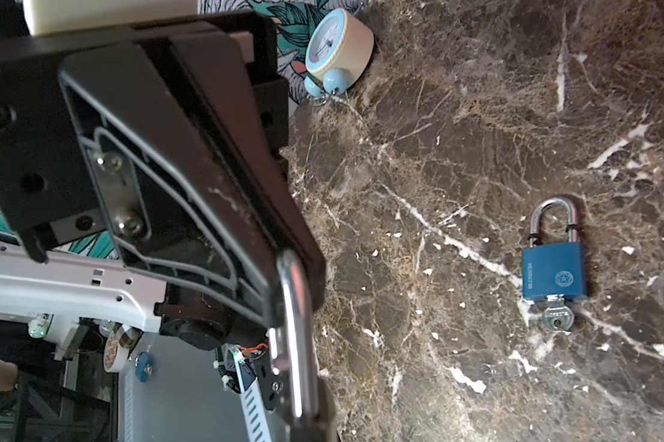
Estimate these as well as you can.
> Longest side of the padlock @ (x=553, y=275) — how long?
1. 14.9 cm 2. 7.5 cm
2. 7.5 cm
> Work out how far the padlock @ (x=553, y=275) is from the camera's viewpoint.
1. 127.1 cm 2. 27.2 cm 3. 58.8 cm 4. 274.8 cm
2. 27.2 cm
